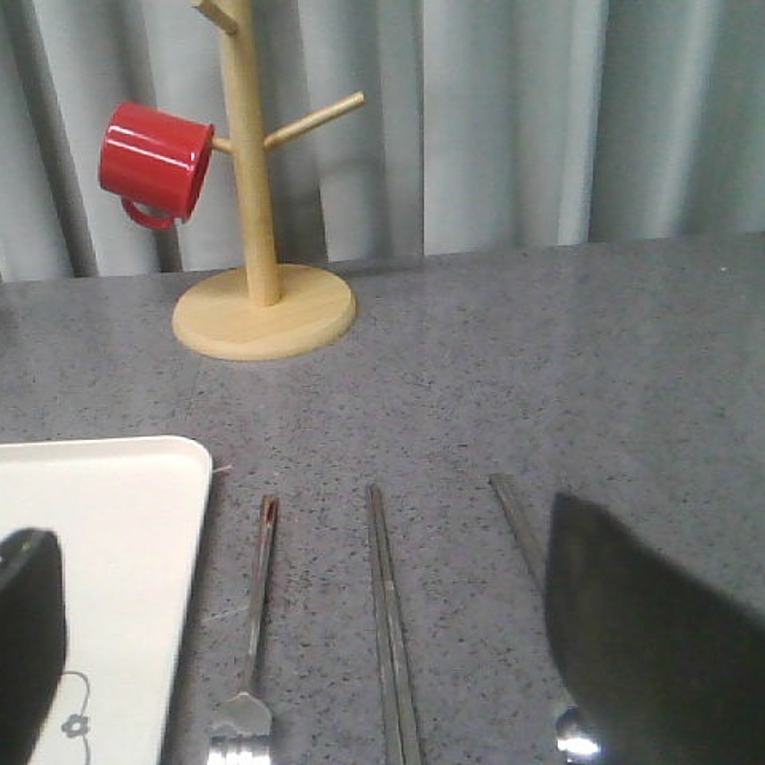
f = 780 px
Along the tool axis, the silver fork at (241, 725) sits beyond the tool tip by 155 millimeters.
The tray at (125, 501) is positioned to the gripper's left.
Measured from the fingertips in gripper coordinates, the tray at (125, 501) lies 102 millimeters left, 160 millimeters down and 295 millimeters forward.
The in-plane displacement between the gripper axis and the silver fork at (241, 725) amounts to 26 millimeters left and 183 millimeters down.
